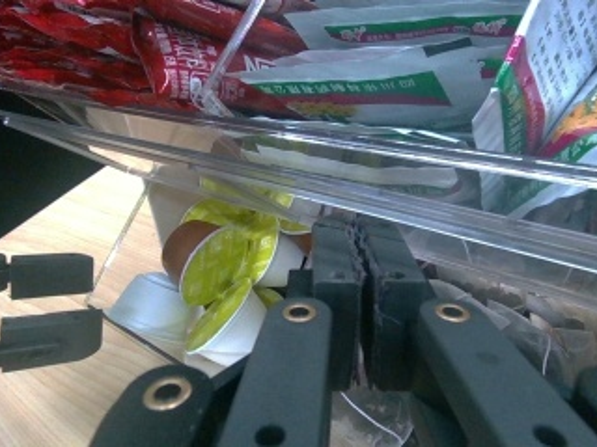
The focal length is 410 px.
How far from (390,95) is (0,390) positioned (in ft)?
1.157

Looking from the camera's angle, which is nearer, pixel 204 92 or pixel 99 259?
pixel 204 92

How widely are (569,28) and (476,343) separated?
0.303ft

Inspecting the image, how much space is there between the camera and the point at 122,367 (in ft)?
0.986

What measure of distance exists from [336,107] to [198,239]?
126mm

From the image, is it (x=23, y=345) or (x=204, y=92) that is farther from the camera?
(x=23, y=345)

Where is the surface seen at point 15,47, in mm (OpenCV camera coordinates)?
(-110, -69, 162)

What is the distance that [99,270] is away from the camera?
1.276ft

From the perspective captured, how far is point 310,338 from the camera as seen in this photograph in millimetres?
65

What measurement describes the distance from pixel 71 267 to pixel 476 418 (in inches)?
9.49

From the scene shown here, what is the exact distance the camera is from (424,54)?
0.096 metres

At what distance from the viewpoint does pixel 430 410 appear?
2.79 inches

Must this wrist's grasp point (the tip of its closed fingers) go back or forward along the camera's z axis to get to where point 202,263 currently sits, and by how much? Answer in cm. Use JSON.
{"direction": "forward", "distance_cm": 11.4}

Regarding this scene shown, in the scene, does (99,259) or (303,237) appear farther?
(99,259)

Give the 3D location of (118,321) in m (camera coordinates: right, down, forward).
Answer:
(-0.100, 0.055, 0.229)

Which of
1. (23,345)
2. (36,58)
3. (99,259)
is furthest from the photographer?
(99,259)

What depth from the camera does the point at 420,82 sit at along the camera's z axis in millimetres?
108

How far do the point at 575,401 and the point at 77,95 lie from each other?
0.541 feet

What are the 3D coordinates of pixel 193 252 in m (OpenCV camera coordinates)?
(-0.056, 0.016, 0.221)

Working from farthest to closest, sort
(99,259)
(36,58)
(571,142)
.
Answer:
(99,259) → (36,58) → (571,142)

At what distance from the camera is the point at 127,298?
23.7cm

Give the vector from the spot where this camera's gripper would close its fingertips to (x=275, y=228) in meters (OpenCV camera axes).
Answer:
(-0.027, -0.006, 0.131)

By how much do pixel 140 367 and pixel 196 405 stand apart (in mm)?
274

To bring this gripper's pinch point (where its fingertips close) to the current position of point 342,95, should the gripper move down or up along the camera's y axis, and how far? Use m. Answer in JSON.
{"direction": "up", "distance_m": 0.047}

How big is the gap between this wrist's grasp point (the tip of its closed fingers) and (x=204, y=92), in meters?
0.064

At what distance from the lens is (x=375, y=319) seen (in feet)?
0.261

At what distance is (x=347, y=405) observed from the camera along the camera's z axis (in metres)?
0.171
